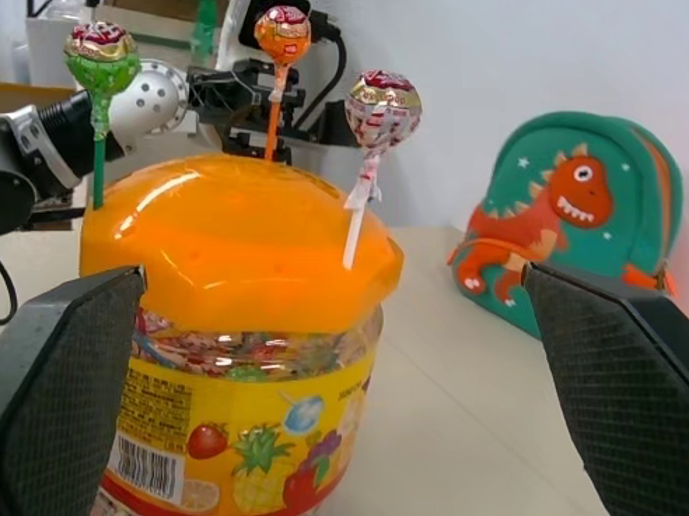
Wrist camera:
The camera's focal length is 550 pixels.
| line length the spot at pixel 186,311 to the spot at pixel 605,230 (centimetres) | 55.3 |
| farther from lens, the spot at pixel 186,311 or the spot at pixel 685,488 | spot at pixel 186,311 |
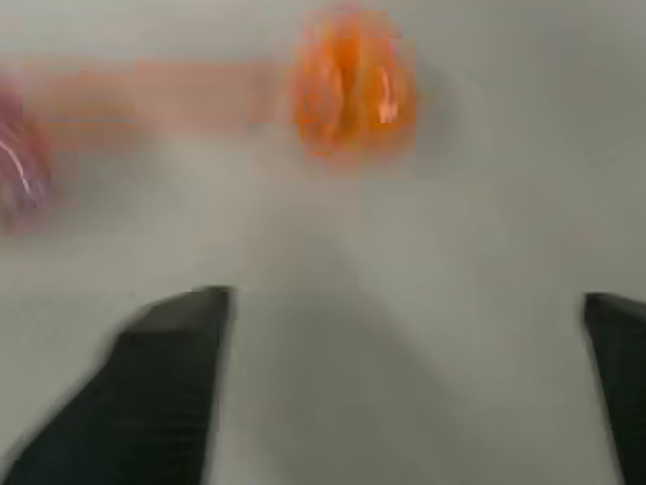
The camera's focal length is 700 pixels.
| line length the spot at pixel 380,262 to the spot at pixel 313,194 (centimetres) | 1.8 |
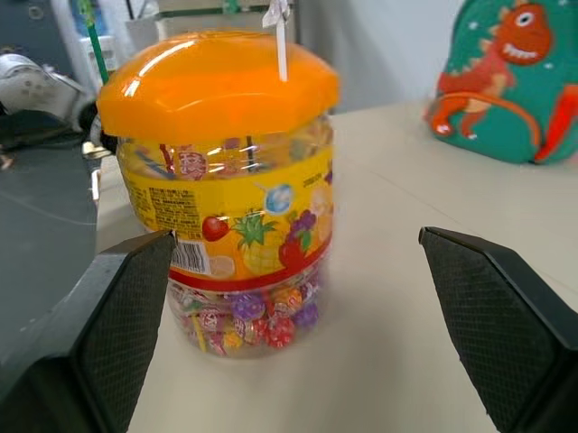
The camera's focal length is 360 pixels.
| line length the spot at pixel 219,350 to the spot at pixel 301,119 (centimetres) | 17.7 |
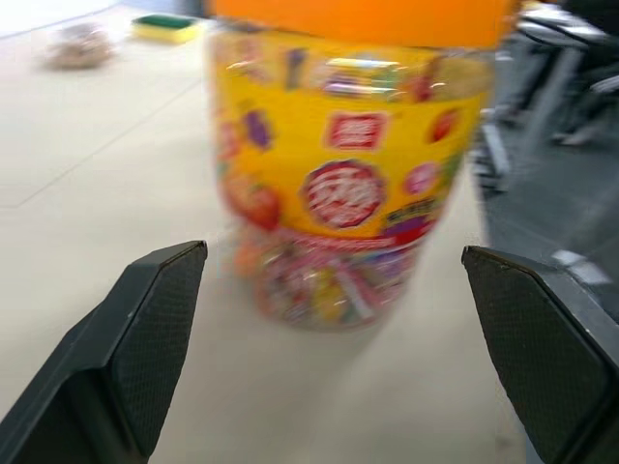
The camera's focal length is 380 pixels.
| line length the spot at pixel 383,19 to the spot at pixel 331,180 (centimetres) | 5.4 |
